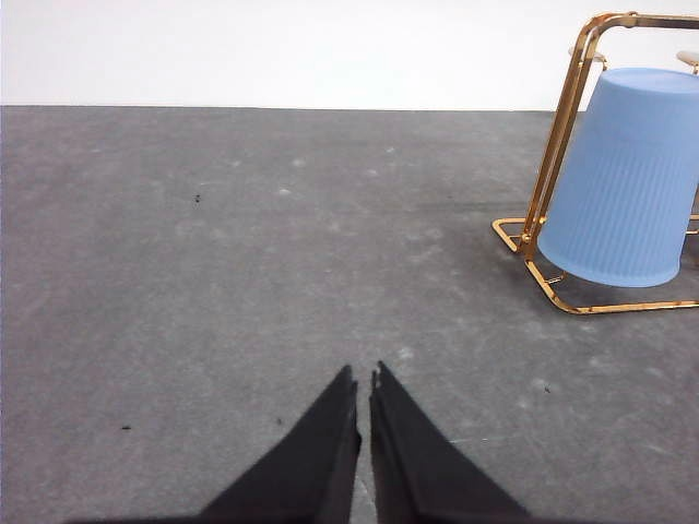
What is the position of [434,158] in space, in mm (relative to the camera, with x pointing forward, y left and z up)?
(568, -81, 117)

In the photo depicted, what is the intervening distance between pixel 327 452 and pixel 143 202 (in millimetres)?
410

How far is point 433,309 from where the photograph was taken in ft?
1.092

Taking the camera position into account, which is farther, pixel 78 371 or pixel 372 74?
pixel 372 74

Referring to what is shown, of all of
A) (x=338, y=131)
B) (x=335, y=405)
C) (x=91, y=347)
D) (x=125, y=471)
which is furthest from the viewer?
(x=338, y=131)

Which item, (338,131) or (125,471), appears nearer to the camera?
(125,471)

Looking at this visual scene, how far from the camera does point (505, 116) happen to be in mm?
722

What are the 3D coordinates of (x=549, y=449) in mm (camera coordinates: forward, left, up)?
(245, -91, -92)

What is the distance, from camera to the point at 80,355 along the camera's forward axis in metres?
0.280

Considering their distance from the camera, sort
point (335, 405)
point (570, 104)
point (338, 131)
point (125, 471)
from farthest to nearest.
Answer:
point (338, 131) > point (570, 104) > point (125, 471) > point (335, 405)

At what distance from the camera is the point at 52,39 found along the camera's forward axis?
2.038 ft

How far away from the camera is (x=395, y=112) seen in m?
0.710

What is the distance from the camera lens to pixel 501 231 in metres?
0.426

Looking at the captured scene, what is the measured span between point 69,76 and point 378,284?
0.551m

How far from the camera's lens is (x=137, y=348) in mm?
287

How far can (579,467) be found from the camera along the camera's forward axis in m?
0.236

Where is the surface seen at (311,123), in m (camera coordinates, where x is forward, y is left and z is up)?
(0.650, 0.068, 0.180)

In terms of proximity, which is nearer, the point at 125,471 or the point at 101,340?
the point at 125,471

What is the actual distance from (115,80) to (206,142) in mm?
197

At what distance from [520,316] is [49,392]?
27.8 centimetres

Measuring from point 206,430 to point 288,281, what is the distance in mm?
130

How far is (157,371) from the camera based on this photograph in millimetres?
273

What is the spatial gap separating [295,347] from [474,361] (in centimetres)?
10.6
